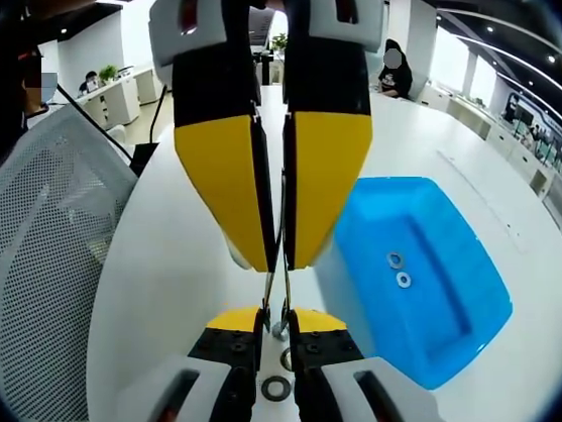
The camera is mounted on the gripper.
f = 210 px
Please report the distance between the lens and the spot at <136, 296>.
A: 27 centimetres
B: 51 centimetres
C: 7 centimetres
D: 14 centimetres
D
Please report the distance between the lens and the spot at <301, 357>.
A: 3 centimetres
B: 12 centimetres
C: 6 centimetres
C
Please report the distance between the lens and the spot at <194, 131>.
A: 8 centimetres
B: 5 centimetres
B
